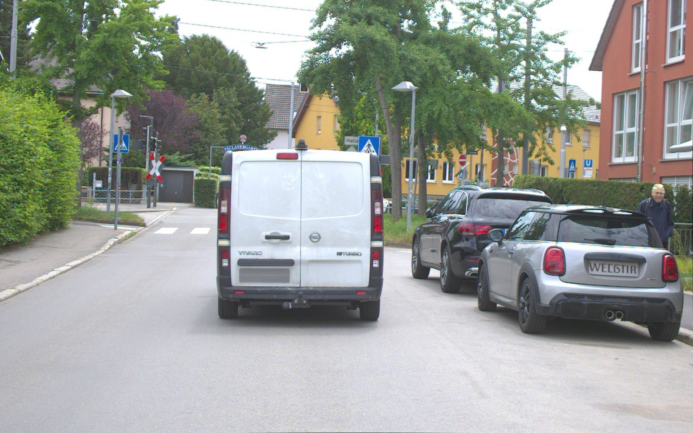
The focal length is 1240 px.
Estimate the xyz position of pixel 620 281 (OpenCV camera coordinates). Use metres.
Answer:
(2.92, 0.73, 13.07)

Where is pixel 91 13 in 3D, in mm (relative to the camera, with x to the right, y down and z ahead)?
(-8640, -6728, 42252)

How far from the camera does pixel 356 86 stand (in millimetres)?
34717

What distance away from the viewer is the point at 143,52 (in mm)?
43250

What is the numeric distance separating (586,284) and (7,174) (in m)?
13.9

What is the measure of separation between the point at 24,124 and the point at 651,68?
20.9 metres

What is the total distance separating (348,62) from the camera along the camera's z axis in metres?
34.3

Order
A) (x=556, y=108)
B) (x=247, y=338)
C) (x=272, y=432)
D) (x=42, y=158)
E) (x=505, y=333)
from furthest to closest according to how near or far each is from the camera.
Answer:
(x=556, y=108) → (x=42, y=158) → (x=505, y=333) → (x=247, y=338) → (x=272, y=432)

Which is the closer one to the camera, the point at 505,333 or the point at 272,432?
the point at 272,432

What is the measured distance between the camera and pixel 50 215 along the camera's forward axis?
28.3 metres

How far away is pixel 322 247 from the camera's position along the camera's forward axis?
42.8 ft

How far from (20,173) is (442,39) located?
67.5ft

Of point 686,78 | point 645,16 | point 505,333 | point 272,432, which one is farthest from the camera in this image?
point 645,16

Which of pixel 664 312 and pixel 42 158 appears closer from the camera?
pixel 664 312

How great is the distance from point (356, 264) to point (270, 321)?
144cm

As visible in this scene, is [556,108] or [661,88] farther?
[556,108]

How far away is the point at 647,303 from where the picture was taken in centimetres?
1309

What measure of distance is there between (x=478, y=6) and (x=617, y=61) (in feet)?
37.8

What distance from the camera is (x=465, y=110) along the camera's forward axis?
41.5 meters

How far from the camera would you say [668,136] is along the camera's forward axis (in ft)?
117

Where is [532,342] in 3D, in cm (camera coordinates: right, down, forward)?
(195, 133, 1276)

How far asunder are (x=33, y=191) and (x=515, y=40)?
30662mm

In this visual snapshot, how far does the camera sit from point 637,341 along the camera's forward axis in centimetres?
1353
